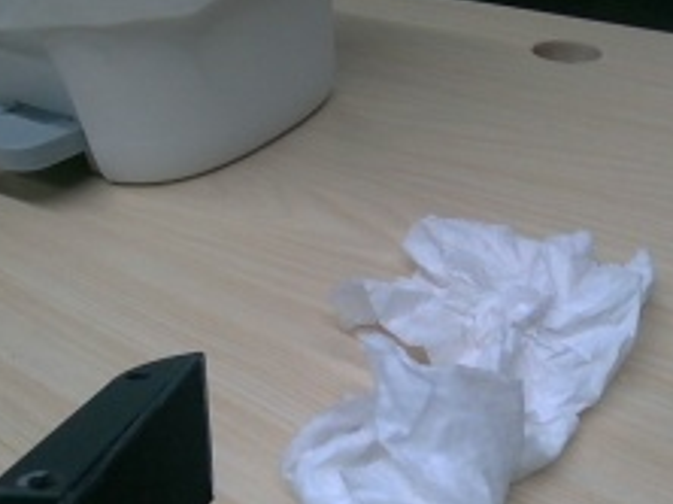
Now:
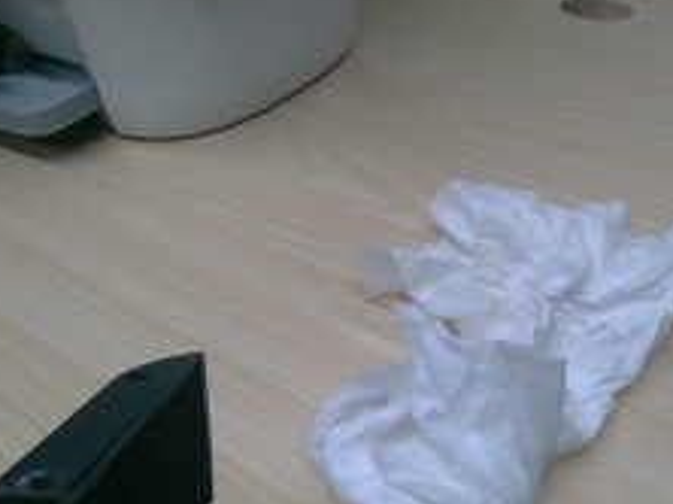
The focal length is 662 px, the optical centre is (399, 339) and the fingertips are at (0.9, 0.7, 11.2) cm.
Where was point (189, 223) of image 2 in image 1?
[173, 263]
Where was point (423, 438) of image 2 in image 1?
[389, 460]
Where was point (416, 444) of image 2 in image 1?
[384, 466]
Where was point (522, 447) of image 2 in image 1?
[485, 466]
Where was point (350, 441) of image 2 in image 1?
[321, 464]
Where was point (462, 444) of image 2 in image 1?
[426, 465]
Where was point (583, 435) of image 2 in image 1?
[548, 454]
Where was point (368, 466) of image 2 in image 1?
[338, 487]
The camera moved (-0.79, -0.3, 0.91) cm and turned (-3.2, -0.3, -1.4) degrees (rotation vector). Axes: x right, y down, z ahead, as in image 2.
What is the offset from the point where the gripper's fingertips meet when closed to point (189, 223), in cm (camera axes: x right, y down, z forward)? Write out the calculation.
In image 1: (173, 263)
Lens distortion: small
Without the rotation = (173, 263) rotated by (3.2, 0.3, 1.4) degrees = (177, 220)
Shift in x = 177 - 189 = -12 px
Pixels from centre = 177 - 399 = -222 px
Depth = (focal length * move right - pixels from centre * move ahead) / shift = (662 * (-0.79) - (-222) * 0.91) / (-12) = (-522.98 - (-202.02)) / (-12) = -320.96 / (-12) = 26.7 cm
Right of the camera = (x - centre x) * depth / focal length = (189 - 399) * 26.7 / 662 = -8.5 cm
Down from the camera = (y - centre y) * depth / focal length = (223 - 339) * 26.7 / 662 = -4.7 cm
Offset = (right, down, depth) - fingertips = (-8.5, -4.7, 26.7) - (0.9, 0.7, 11.2) = (-9.4, -5.4, 15.5) cm
Between the fingers? no
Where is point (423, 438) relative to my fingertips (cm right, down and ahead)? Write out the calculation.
In image 1: (389, 460)
Lens distortion: small
Without the rotation = (389, 460) rotated by (3.2, 0.3, 1.4) degrees = (390, 422)
Shift in x = 390 - 423 = -33 px
Pixels from centre = 390 - 399 = -9 px
Depth = (focal length * move right - pixels from centre * move ahead) / shift = (662 * (-0.79) - (-9) * 0.91) / (-33) = (-522.98 - (-8.19)) / (-33) = -514.79 / (-33) = 15.6 cm
Right of the camera = (x - centre x) * depth / focal length = (423 - 399) * 15.6 / 662 = 0.6 cm
Down from the camera = (y - centre y) * depth / focal length = (438 - 339) * 15.6 / 662 = 2.3 cm
Offset = (right, down, depth) - fingertips = (0.6, 2.3, 15.6) - (0.9, 0.7, 11.2) = (-0.3, 1.6, 4.4) cm
Between the fingers? no
